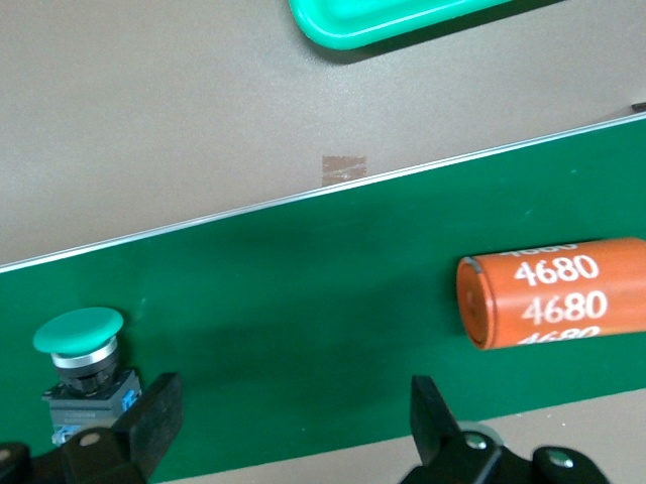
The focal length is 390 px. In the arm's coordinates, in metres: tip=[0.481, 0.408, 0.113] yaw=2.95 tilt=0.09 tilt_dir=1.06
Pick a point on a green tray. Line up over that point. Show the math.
Green tray: at (297, 312)
Where the gripper would land: (306, 337)
Error right in the picture ≈ -0.005 m
Error up in the picture ≈ 0.014 m
Picture right, in the arm's axes = (cos(yaw), sin(yaw)) = (cos(2.95), sin(2.95)) = (-0.982, 0.190)
Picture up, in the arm's axes = (-sin(yaw), cos(yaw)) = (-0.190, -0.982)
Move = error right × picture right + error up × picture up = -0.005 × (-0.982, 0.190) + 0.014 × (-0.190, -0.982) = (0.002, -0.015) m
New position = tip + move = (0.481, 0.408) + (0.002, -0.015) = (0.483, 0.393) m
Length of the move = √(0.002² + (-0.015)²) = 0.015 m
Lined up before moving (within 0.02 m)? 0.015 < 0.02, so yes
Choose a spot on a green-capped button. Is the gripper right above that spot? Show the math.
Green-capped button: at (79, 332)
Where the gripper would land: (306, 337)
Error right in the picture ≈ -0.110 m
Error up in the picture ≈ 0.011 m
Picture right, in the arm's axes = (cos(yaw), sin(yaw)) = (cos(2.95), sin(2.95)) = (-0.982, 0.190)
Picture up, in the arm's axes = (-sin(yaw), cos(yaw)) = (-0.190, -0.982)
Move = error right × picture right + error up × picture up = -0.110 × (-0.982, 0.190) + 0.011 × (-0.190, -0.982) = (0.106, -0.032) m
New position = tip + move = (0.481, 0.408) + (0.106, -0.032) = (0.587, 0.376) m
Length of the move = √(0.106² + (-0.032)²) = 0.111 m
Lined up (within 0.02 m)? 0.111 ≥ 0.02, so no
